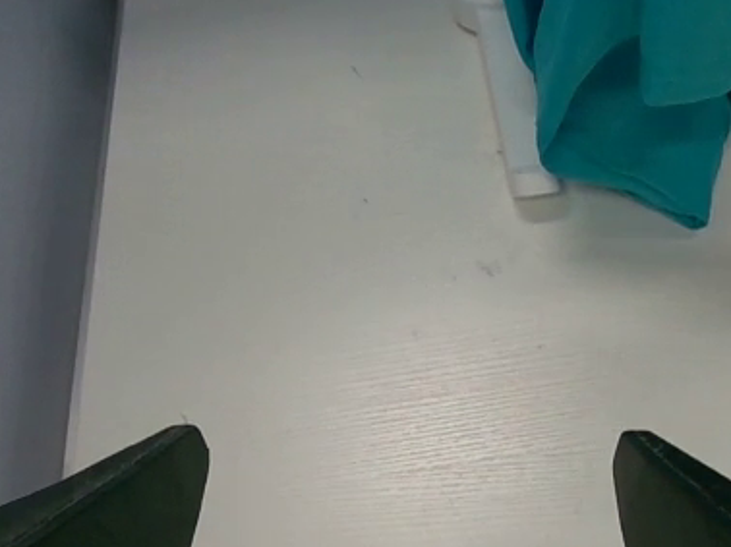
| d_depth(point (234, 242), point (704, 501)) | 433 mm |
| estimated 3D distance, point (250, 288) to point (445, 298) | 131 mm |
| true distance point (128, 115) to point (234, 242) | 160 mm |
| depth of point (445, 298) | 468 mm |
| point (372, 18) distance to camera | 598 mm |
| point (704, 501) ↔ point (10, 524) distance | 89 mm |
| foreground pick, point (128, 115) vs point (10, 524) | Point (10, 524) |
